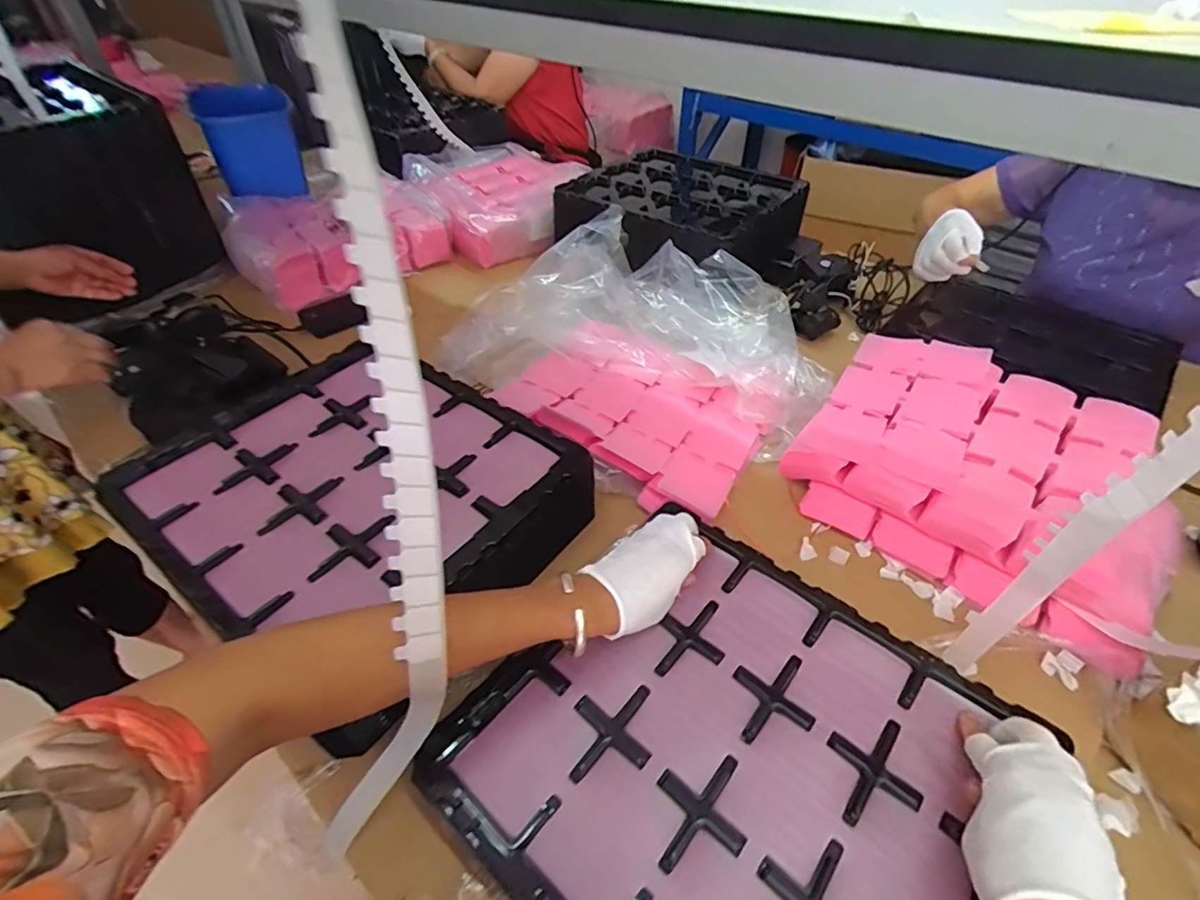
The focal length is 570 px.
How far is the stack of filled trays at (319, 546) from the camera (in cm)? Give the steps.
Edge pixels: (213, 631), (470, 386)
True size ≈ 37.6 cm
Apparent size = sqrt((470 - 213)^2 + (631 - 386)^2) = 355 px
Distance from the camera = focal length * true size / apparent size = 570 * 37.6 / 355 = 60.4 cm
